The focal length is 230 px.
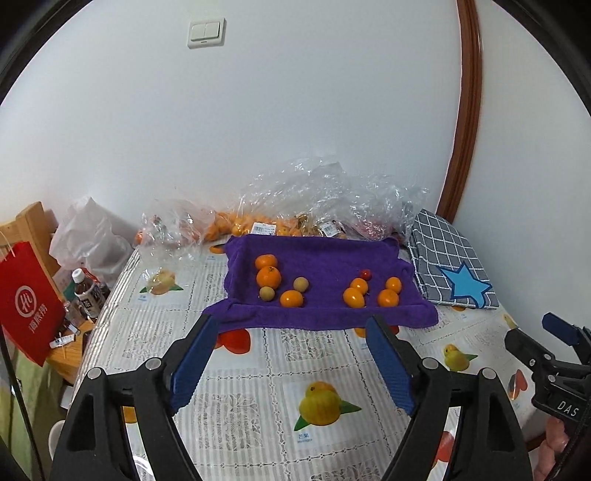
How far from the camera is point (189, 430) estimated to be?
18.5 centimetres

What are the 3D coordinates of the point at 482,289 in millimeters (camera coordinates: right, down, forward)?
(458, 80, 399)

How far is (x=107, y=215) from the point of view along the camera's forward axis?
1.739 ft

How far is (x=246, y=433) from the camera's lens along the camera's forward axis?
0.196 metres

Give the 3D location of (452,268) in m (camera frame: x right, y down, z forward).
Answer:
(0.398, 0.032, 0.461)

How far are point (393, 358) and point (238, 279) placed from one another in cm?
32.1

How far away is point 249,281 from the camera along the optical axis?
40.4cm

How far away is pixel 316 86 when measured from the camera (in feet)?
1.492

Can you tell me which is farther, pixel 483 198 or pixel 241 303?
pixel 483 198

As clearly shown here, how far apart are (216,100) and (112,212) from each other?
451 mm

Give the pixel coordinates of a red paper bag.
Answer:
(29, 299)

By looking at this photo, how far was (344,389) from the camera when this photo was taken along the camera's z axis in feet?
0.840

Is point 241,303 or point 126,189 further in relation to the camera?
point 126,189

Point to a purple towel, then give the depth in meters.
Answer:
(325,259), 0.488 meters

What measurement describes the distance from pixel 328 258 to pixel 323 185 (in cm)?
19.8

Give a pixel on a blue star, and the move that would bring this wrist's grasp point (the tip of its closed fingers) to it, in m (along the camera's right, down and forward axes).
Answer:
(468, 286), offset (0.411, 0.037, 0.279)

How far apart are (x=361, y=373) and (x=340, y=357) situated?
0.130ft

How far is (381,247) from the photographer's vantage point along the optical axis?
500 mm

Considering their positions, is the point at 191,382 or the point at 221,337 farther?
the point at 221,337

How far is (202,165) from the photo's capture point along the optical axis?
0.523 m
